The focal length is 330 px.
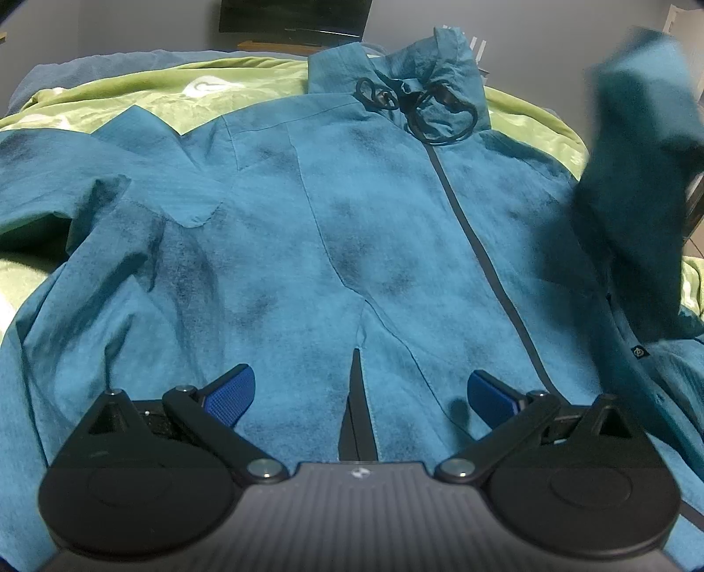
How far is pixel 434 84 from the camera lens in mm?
444

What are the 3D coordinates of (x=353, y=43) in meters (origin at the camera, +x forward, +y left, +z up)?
(0.456, 0.010, 0.450)

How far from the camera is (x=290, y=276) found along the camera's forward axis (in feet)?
0.798

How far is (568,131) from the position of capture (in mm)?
713

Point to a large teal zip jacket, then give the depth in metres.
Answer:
(352, 211), 0.324 metres

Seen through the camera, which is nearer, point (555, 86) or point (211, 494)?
point (211, 494)

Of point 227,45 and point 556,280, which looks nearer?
point 556,280

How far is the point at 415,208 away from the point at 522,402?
292 mm

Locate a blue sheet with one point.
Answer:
(88,66)

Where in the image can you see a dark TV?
(290, 17)

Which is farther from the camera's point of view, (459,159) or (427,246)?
(459,159)

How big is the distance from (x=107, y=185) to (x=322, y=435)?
17.6 centimetres

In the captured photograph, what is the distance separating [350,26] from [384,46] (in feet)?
0.847

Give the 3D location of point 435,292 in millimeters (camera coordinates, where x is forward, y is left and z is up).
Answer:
(283, -67, 3)

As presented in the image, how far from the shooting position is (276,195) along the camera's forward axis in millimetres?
303

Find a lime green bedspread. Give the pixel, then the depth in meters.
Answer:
[144, 94], 0.377 meters

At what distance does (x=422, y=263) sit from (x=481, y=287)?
0.207 feet

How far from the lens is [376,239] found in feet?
1.018

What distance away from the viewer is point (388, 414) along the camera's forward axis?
6.45 inches

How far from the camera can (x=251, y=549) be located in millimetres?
38

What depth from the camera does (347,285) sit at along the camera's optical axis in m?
0.263
